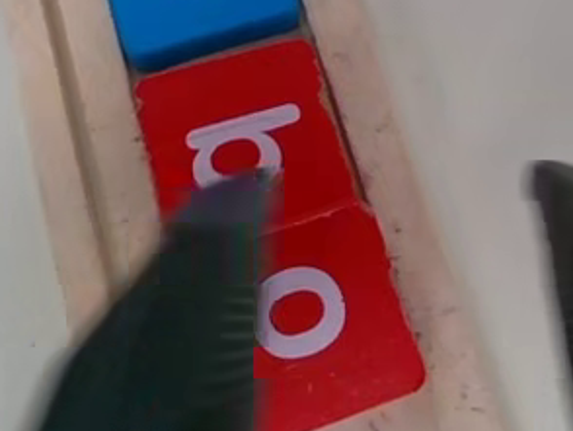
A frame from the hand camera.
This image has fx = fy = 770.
Could you estimate how far point (303, 217) is from the camera?
A) 263 mm
B) 574 mm
C) 121 mm
Answer:
C
Give the depth of point (188, 121) relative to the camera.
A) 63 mm
B) 251 mm
C) 125 mm
Answer:
C
How far from the camera would you say point (129, 182) is?
A) 134 mm
B) 62 mm
Answer:
A
Which one's further back, point (392, 47) or point (310, 254)?
A) point (310, 254)
B) point (392, 47)
Answer:
B
How far away from the viewer does point (94, 117) sit?
A) 35 mm
B) 136 mm
C) 69 mm
D) 18 mm
Answer:
B
Give me the range from the camera to point (168, 30).
A) 133 mm
B) 93 mm
C) 191 mm
Answer:
A
